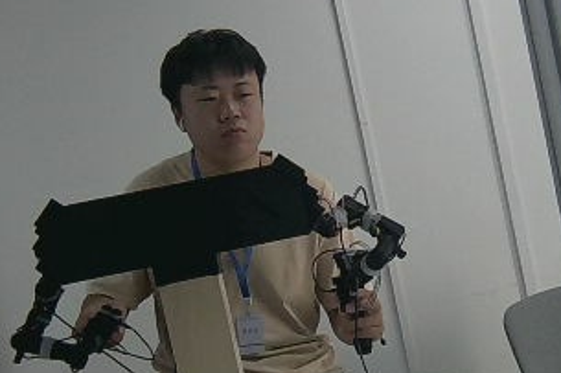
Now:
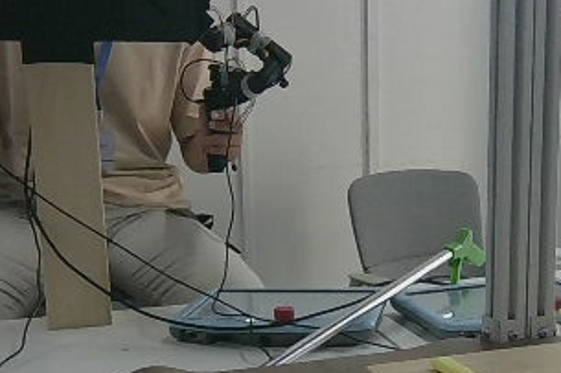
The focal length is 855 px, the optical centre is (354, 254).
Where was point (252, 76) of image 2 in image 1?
[370, 254]
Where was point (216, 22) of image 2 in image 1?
[327, 210]
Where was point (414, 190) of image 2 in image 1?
out of view
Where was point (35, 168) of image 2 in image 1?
out of view
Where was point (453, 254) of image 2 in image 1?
out of view
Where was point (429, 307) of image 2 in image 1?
out of view
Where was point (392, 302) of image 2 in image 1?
out of view
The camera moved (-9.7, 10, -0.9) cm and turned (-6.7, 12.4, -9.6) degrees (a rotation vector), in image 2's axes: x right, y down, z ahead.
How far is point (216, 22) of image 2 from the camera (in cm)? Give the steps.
Same point in image 1: (327, 210)
Lens distortion: small
Without the rotation = (327, 210) rotated by (6.7, -12.4, 9.6) degrees = (153, 86)
Disparity in y = 86 - 22 = 64 px
Pixels from centre = 86 - 254 = -168 px
Depth = (focal length * move down - pixels from centre * move ahead) / disparity = (855 * 10 - (-168) * (-0.9)) / 64 = (8550 - 151.2) / 64 = 8398.8 / 64 = 131.2 cm
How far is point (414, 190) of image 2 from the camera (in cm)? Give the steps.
Same point in image 1: out of view, so can't triangulate
Depth ≈ 238.2 cm
